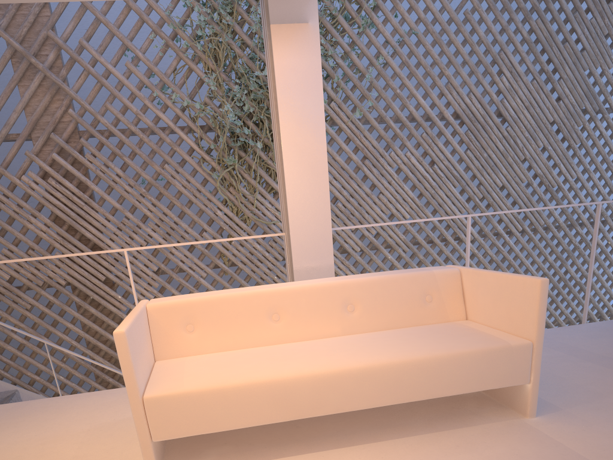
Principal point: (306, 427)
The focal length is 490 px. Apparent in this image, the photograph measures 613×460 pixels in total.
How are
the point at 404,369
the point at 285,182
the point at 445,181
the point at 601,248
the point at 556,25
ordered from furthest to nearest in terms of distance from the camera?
the point at 556,25, the point at 601,248, the point at 445,181, the point at 285,182, the point at 404,369

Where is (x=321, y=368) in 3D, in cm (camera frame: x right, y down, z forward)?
(3, -14, 113)

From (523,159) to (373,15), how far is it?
144 centimetres

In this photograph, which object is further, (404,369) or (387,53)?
(387,53)

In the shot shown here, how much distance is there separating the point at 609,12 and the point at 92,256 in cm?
380

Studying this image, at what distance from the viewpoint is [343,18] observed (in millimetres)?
2886

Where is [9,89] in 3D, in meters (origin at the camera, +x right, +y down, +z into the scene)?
(-1.56, -1.78, 2.59)

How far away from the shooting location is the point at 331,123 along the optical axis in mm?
3116

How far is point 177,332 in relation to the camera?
1.36 m

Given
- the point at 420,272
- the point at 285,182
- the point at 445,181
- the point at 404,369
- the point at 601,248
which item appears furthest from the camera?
the point at 601,248

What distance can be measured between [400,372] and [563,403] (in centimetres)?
52

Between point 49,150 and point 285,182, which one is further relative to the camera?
point 49,150

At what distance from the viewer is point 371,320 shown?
144cm

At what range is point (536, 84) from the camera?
3.35m

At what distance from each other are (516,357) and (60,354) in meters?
4.36

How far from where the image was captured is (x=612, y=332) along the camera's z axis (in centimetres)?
197

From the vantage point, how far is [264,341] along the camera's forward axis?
4.59 feet

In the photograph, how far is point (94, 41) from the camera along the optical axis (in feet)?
12.3

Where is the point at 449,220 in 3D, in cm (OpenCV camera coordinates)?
(102, -148, 351)

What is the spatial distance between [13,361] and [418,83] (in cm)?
312

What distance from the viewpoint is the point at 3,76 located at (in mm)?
3719

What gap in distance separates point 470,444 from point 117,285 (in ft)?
8.64
